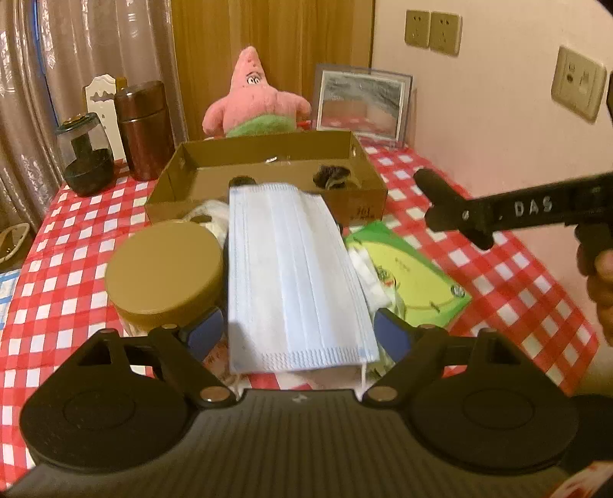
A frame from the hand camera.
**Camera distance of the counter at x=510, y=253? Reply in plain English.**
About 36.1 centimetres.

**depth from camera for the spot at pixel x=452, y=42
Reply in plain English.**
Around 38.5 centimetres.

